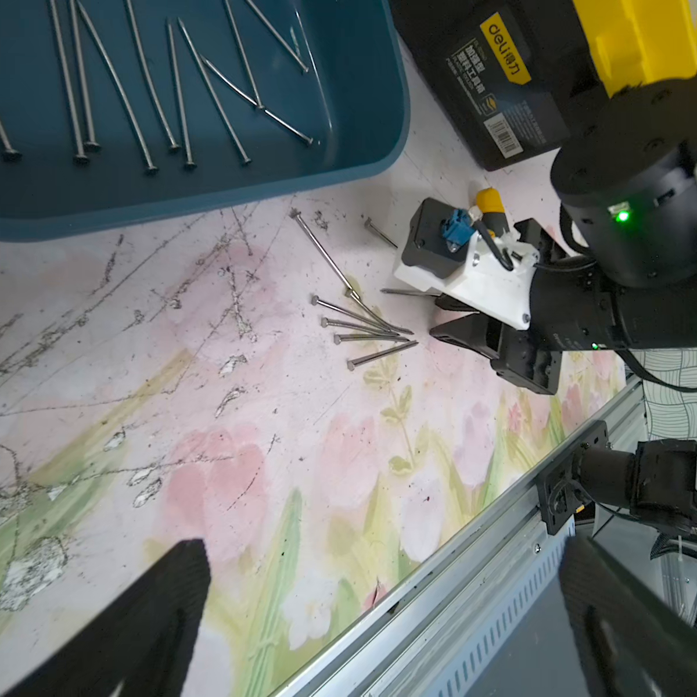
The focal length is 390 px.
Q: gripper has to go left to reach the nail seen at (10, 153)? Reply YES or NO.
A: YES.
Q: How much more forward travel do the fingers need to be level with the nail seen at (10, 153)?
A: ~11.8 cm.
